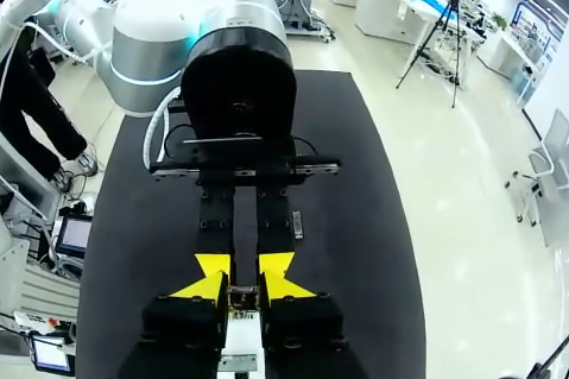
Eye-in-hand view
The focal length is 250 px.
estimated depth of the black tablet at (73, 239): 85.5 cm.
